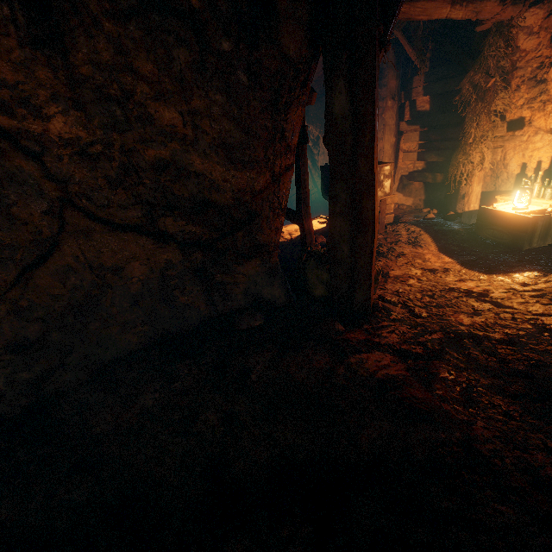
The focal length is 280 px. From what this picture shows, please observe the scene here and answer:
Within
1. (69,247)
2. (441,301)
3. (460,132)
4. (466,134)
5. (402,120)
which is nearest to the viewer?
(69,247)

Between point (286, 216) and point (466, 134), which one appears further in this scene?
point (466, 134)

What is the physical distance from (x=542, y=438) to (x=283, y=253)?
476 centimetres

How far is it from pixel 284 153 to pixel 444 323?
278 cm

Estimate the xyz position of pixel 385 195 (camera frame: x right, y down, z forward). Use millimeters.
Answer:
(2493, -1828, 6258)

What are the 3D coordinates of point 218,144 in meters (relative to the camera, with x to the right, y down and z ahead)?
(-0.58, -1.33, 2.79)

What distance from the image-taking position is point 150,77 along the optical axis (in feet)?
8.05

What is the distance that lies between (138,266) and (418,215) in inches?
282

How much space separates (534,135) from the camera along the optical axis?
537 cm

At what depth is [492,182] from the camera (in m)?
6.61

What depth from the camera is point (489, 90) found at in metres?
5.33

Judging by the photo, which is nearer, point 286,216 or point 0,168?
point 0,168

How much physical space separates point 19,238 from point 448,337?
4.48 m

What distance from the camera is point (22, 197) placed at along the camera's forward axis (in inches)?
98.7

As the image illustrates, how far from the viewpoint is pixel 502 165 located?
6.11m

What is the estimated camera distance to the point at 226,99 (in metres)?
2.68

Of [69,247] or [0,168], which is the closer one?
[0,168]

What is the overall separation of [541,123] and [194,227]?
6.64m

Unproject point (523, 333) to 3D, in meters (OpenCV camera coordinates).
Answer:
(2.60, 0.60, 2.90)

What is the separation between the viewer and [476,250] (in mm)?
5180

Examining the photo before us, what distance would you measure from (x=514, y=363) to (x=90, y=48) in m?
4.70

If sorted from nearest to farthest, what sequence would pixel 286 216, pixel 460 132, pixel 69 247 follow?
pixel 69 247
pixel 286 216
pixel 460 132

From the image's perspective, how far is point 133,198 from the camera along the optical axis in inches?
113
